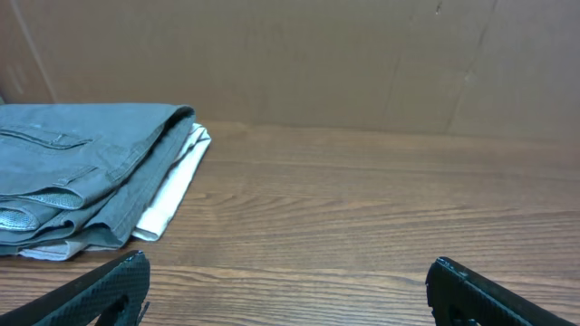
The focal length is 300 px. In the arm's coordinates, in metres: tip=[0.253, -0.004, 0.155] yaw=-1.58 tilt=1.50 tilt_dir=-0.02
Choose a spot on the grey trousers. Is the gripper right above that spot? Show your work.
Grey trousers: pixel (82, 172)
Spot straight below the gripper: below the picture
Error right in the picture ≈ -0.199 m
Error up in the picture ≈ 0.179 m
Picture right, in the arm's axes = (cos(yaw), sin(yaw)) = (cos(-1.58), sin(-1.58)) = (-0.009, -1.000)
Picture up, in the arm's axes = (-sin(yaw), cos(yaw)) = (1.000, -0.009)
Move = error right × picture right + error up × picture up = -0.199 × (-0.009, -1.000) + 0.179 × (1.000, -0.009) = (0.181, 0.197) m
Goal = tip + move = (0.253, -0.004) + (0.181, 0.197) = (0.434, 0.193) m
Length of the move = √(0.181² + 0.197²) = 0.268 m
Lined up (within 0.02 m)? 0.268 ≥ 0.02, so no
